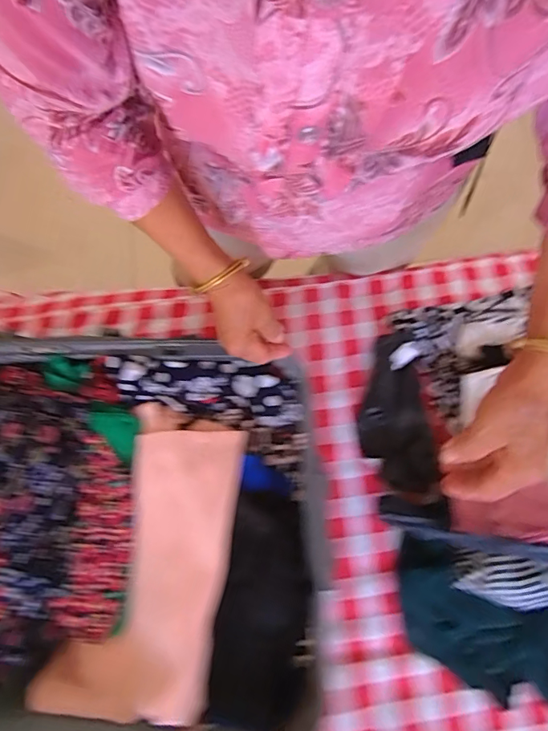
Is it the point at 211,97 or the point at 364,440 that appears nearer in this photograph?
the point at 211,97

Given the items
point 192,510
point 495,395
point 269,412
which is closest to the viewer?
point 495,395

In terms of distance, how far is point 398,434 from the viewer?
63.3cm

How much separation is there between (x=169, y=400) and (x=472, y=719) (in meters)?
0.528

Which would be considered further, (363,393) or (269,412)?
(363,393)

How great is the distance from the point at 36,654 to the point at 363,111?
0.633m

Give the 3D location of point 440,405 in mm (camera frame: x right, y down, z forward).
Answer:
(235, 55, 653)

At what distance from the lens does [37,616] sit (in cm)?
52.0

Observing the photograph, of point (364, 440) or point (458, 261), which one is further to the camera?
point (458, 261)

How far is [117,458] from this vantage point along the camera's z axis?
541 mm

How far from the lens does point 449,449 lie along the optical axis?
1.288 ft

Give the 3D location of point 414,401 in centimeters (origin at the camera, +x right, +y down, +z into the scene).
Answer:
(19.5, 4.9, 64.3)

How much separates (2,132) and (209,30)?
65.84 inches

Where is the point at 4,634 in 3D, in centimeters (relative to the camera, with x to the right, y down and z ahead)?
(-28.9, 28.7, 49.8)

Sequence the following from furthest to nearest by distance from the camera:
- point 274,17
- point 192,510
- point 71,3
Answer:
point 192,510 → point 71,3 → point 274,17

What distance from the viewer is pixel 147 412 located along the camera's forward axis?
55.7 cm

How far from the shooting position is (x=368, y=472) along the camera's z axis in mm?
623

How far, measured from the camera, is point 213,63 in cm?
22.1

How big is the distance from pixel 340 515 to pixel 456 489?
0.256 m

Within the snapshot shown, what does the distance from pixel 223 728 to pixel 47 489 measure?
1.019 ft

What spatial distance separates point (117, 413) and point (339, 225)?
0.343 meters

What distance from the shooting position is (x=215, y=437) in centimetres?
54.2

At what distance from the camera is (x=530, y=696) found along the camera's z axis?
57.8cm
